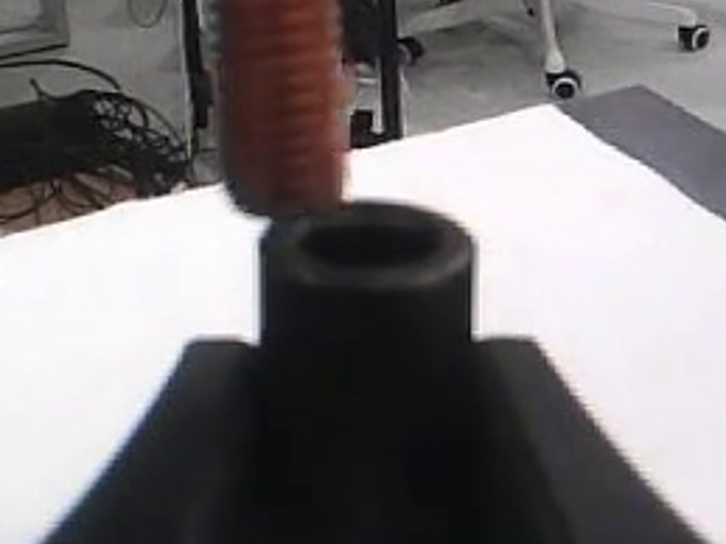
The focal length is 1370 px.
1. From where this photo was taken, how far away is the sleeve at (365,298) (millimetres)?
104 mm
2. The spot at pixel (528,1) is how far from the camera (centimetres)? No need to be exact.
269 cm
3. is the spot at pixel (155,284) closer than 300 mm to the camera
no
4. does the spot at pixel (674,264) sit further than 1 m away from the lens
no
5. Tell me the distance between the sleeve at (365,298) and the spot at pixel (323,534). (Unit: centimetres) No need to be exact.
2 cm
